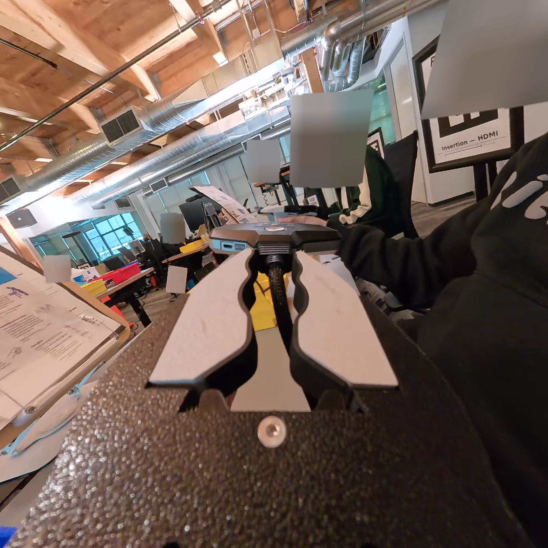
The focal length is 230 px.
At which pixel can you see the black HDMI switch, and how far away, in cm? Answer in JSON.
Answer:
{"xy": [274, 234], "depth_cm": 15.3}

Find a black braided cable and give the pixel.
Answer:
(280, 296)

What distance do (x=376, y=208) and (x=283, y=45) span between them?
10.748 ft

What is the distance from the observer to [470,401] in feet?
0.716

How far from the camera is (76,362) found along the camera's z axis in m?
0.449

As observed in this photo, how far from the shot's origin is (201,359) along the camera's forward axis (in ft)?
0.223

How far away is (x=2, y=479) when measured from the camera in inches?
15.16

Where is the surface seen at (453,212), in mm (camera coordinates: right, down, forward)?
(2440, -840, 3127)

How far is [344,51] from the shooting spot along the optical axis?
3.352 m

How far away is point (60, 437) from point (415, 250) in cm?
76.4

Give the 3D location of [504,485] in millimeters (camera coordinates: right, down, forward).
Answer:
(181, 166, 181)

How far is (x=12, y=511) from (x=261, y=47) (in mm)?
4244

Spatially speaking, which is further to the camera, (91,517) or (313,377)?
(313,377)

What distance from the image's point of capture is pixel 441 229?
1.369 feet

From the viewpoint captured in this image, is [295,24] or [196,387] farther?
[295,24]

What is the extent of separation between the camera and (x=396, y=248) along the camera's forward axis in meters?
0.471

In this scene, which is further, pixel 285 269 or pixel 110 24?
pixel 110 24

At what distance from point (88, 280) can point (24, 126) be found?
3.515m

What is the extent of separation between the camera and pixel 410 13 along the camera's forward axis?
9.006 feet
